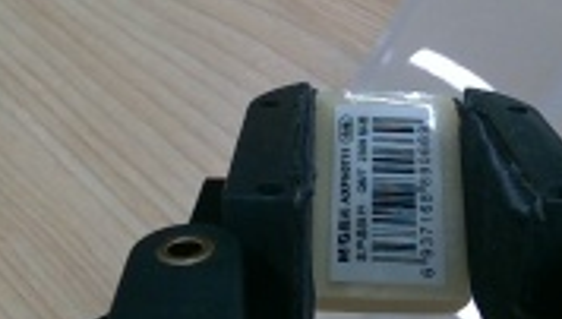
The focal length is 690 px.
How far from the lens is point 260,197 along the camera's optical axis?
0.075m

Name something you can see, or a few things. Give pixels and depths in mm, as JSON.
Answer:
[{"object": "small cream-coloured block", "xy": [386, 206], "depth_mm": 89}]

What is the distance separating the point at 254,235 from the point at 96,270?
10.3 centimetres

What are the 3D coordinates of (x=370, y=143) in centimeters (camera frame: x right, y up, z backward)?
(1.2, 0.2, -9.3)

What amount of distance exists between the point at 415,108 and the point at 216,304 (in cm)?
4.5

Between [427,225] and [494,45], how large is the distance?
0.422ft

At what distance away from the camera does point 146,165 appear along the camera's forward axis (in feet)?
0.602

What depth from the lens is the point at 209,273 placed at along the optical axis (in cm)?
6.9

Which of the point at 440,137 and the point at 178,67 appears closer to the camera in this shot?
the point at 440,137

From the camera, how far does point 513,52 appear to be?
7.85 inches

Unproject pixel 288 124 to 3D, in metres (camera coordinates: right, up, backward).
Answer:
(0.001, 0.005, -0.089)

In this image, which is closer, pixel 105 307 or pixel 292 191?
pixel 292 191

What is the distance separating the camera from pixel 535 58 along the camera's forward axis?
0.198 meters

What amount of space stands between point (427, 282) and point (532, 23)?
145 mm

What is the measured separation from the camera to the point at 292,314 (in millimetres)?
78

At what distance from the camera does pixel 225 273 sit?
0.226ft

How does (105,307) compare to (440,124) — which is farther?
(105,307)

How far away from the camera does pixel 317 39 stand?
20.5cm
